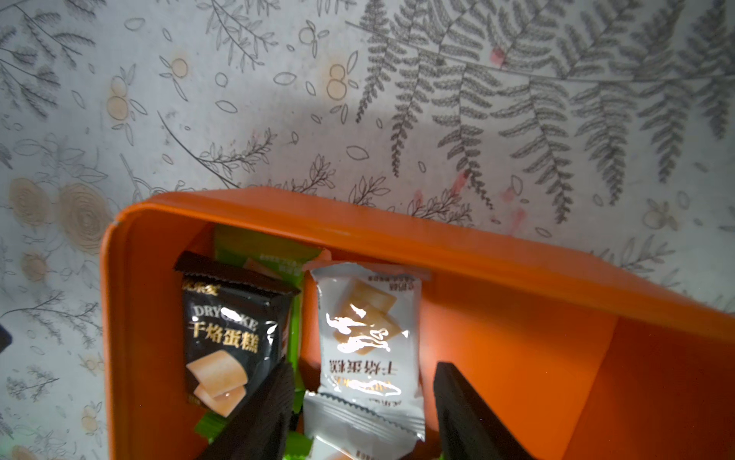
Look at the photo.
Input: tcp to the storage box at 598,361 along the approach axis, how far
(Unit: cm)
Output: 1.5 cm.
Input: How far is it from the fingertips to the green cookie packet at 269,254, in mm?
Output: 62 mm.
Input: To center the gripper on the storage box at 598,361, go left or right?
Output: Right.
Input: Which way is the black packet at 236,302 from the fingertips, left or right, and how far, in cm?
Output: Left by 5.1 cm.
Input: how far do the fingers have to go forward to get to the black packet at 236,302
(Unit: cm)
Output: 1.6 cm.
